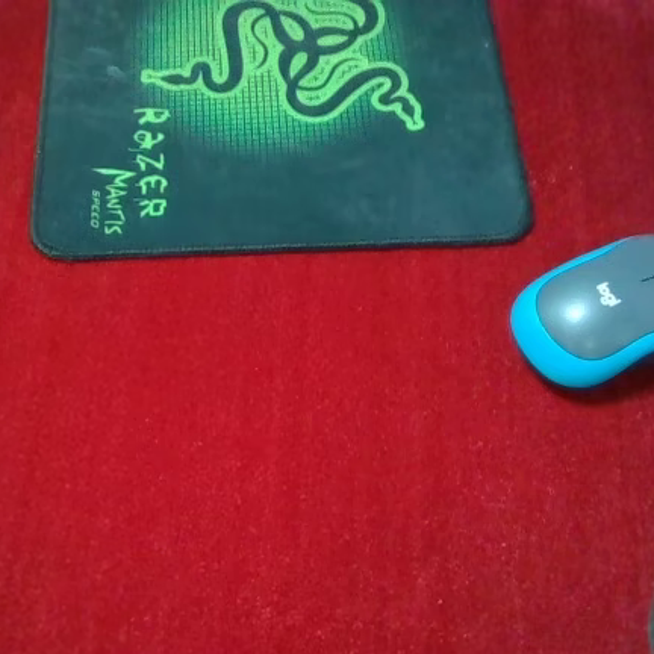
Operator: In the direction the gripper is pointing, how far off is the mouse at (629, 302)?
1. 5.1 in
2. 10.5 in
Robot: 2
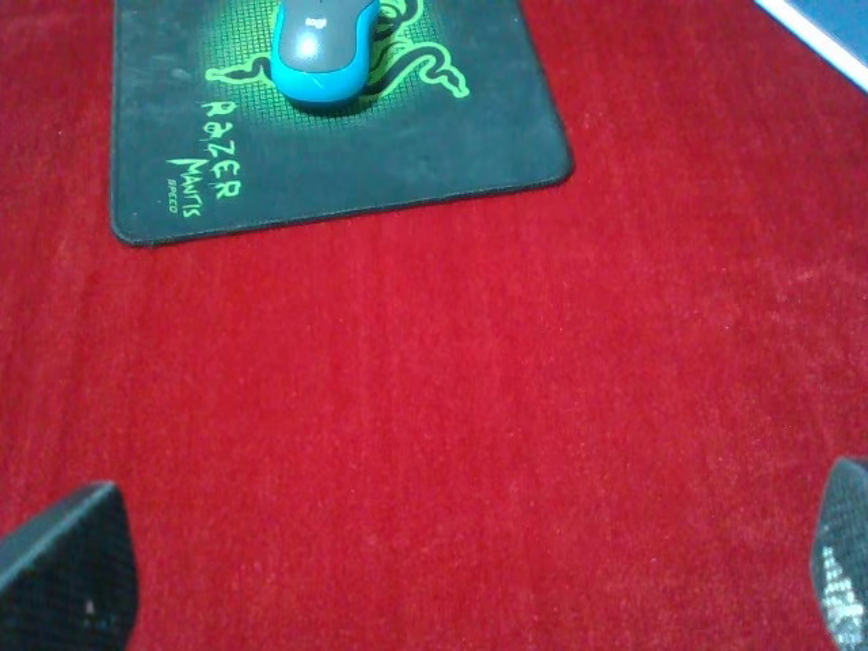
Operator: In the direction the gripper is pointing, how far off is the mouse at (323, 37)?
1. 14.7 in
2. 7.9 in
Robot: 1
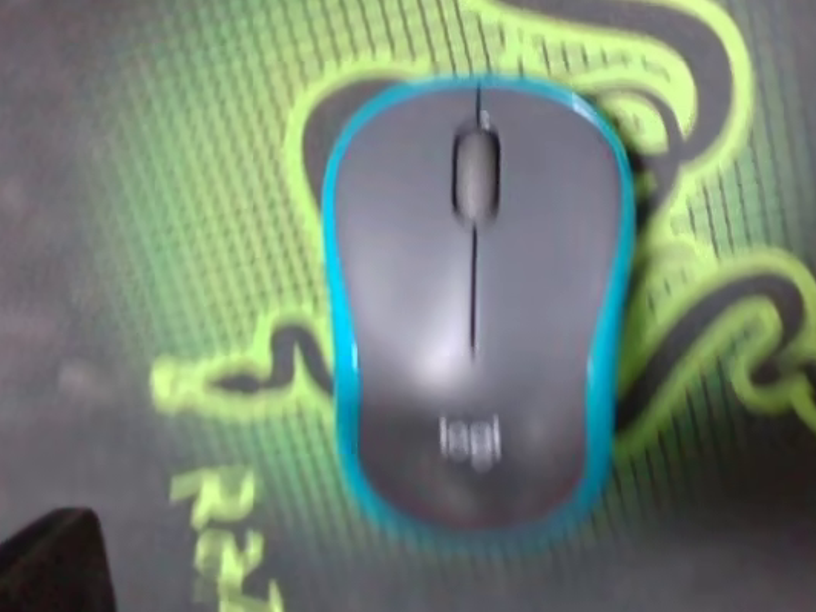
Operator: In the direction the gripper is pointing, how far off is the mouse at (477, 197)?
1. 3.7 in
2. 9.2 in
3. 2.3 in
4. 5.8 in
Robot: 3
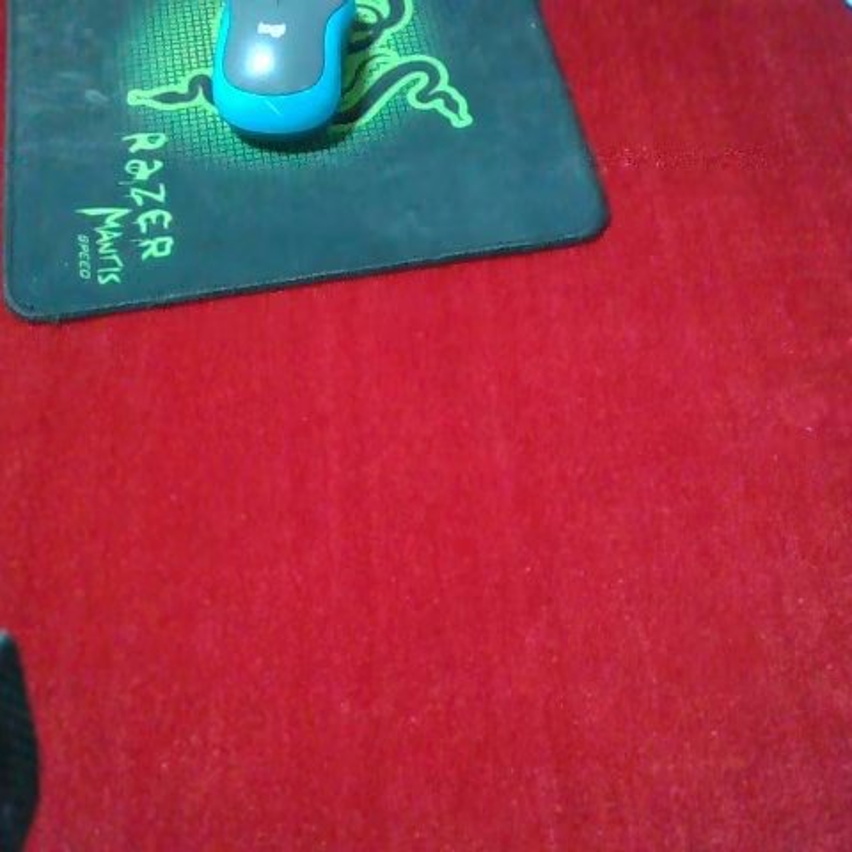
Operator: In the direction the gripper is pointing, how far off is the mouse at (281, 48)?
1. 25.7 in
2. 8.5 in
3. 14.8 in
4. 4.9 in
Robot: 3
